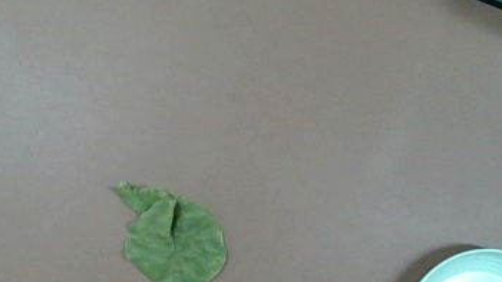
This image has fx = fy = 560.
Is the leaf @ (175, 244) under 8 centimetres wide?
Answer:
no
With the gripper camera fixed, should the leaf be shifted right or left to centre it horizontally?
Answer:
right
